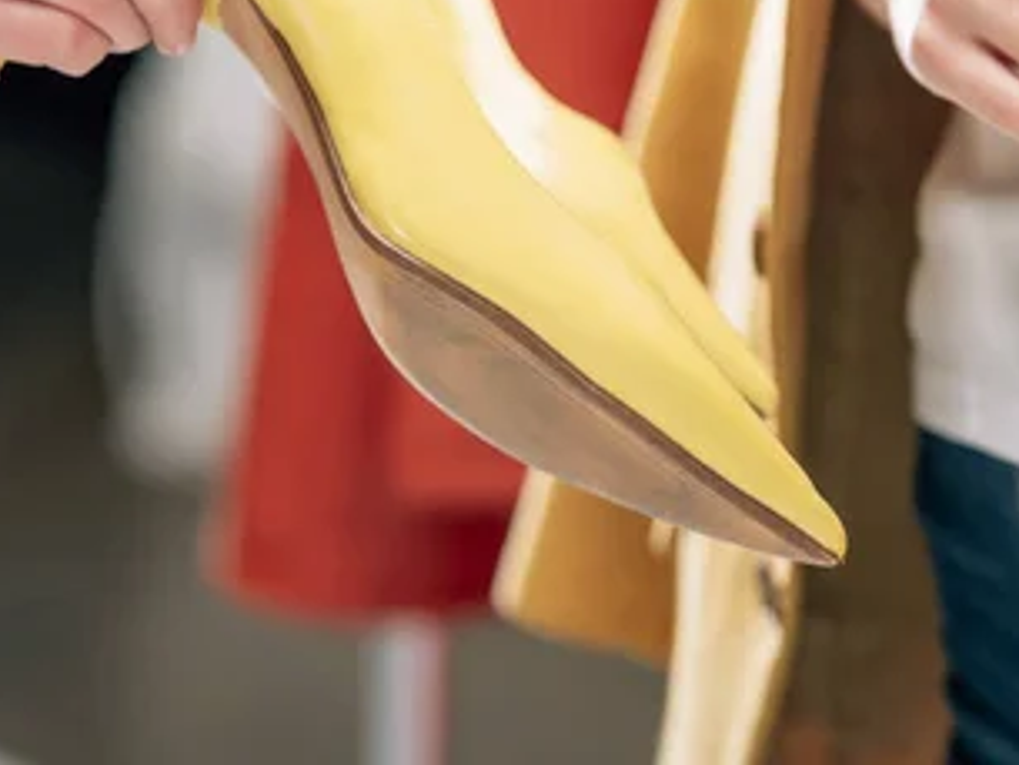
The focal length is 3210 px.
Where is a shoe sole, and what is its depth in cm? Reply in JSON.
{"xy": [502, 349], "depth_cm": 74.8}
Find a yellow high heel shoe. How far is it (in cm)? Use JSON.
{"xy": [446, 172], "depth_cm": 76.9}
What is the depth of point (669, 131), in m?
1.03
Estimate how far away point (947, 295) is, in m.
0.92
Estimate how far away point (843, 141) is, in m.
0.99
